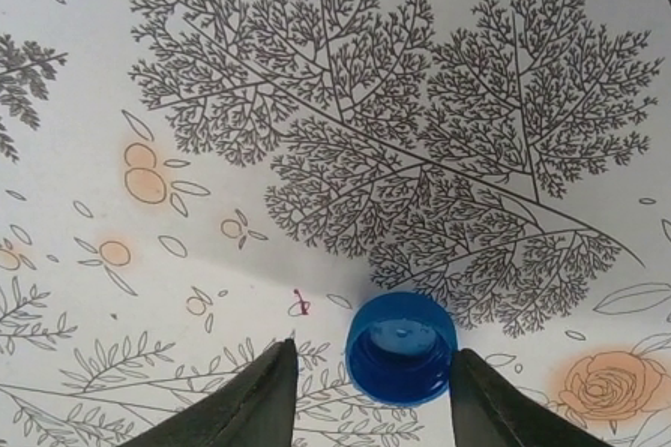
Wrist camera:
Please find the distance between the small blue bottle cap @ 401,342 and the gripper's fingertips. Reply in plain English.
Distance from the fingertips to the small blue bottle cap @ 401,342: 1.9 centimetres.
